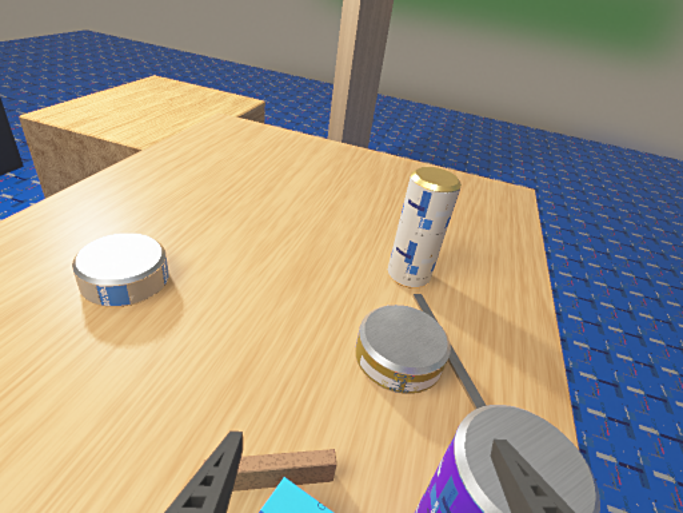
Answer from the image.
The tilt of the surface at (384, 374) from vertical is 1 degree.
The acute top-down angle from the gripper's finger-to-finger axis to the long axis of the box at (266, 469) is 10 degrees.
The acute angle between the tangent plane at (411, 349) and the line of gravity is 90 degrees.
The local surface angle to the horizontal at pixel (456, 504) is 90 degrees.
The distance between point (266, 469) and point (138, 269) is 9 inches.
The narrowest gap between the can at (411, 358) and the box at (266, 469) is 3 inches.
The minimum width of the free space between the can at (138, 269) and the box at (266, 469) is 8 inches.
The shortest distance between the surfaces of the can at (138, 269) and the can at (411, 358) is 8 inches.
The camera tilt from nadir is 54 degrees.
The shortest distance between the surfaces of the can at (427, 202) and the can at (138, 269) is 10 inches.
